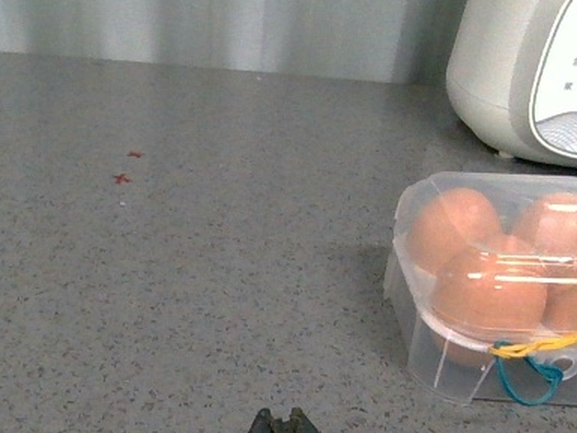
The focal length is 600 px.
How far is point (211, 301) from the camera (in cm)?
30.1
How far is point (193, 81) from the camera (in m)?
0.664
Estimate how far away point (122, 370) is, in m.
0.253
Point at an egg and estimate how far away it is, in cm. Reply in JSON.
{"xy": [460, 217], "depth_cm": 26.4}
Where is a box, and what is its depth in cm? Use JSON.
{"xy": [534, 292], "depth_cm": 22.7}
